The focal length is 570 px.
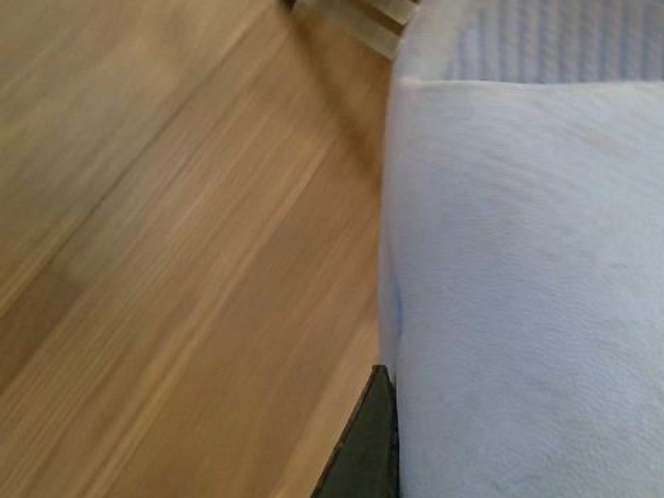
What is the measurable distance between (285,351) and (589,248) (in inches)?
16.10

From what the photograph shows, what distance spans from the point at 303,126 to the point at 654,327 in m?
0.498

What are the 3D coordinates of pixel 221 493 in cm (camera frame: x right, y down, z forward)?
(-8.1, 17.9, 41.4)

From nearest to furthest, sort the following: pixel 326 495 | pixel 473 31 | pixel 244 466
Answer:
pixel 326 495, pixel 473 31, pixel 244 466

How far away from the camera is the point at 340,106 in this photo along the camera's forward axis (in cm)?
55.8

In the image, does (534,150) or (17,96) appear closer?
(534,150)

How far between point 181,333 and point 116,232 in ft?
0.329

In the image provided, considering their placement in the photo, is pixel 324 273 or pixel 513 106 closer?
pixel 513 106

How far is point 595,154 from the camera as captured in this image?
7.6cm

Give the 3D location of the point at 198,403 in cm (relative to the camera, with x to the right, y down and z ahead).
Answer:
(-10.1, 11.9, 43.5)

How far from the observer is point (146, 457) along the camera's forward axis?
412 millimetres

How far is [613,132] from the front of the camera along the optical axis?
0.077 m

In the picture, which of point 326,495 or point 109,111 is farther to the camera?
point 109,111

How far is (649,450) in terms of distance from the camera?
0.059 metres

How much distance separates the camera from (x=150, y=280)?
463mm

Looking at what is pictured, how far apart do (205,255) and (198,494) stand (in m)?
0.187

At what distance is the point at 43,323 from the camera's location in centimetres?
43.2

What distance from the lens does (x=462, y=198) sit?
7.8cm

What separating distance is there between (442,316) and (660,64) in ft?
0.281

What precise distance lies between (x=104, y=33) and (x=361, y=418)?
55.2 cm

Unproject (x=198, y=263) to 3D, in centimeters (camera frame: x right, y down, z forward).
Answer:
(-11.0, 1.3, 47.6)

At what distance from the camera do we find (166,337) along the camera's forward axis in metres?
0.448

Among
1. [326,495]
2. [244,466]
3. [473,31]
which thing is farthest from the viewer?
[244,466]
